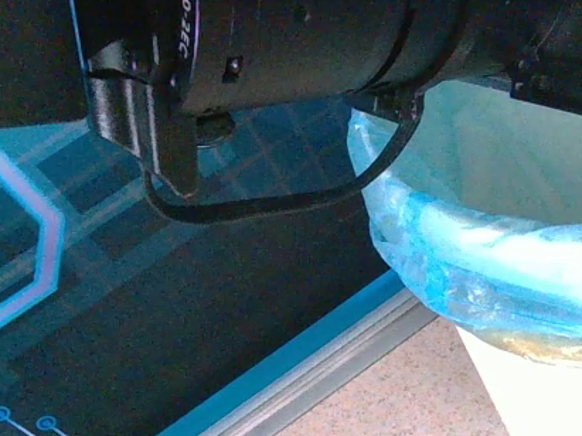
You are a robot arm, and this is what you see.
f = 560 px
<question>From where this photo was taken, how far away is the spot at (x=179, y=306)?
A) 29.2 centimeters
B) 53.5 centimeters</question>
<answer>B</answer>
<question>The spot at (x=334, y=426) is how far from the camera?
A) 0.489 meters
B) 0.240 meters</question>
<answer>A</answer>
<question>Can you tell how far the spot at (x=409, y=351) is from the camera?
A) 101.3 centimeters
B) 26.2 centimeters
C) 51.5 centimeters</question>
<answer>C</answer>
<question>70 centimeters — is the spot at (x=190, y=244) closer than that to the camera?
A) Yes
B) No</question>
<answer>A</answer>
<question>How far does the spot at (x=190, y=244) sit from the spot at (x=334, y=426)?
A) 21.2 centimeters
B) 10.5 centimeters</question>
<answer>A</answer>
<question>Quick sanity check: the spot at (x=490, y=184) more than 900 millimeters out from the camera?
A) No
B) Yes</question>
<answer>A</answer>
